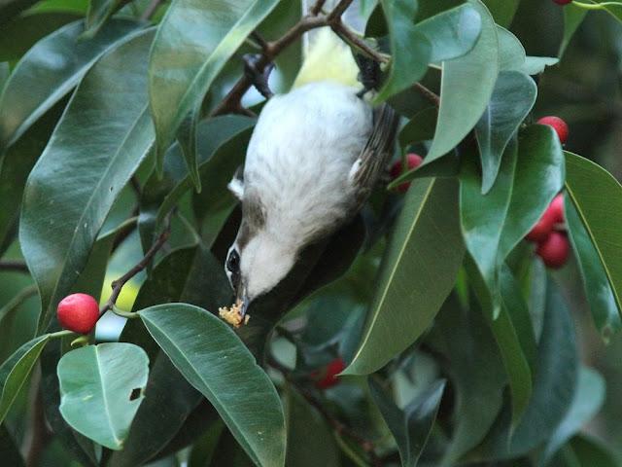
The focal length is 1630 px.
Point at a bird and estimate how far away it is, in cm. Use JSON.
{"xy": [302, 177], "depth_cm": 68.9}
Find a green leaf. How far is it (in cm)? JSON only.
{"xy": [92, 166], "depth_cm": 60.6}
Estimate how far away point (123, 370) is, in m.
0.535
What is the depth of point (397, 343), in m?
0.587
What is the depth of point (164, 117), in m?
0.538
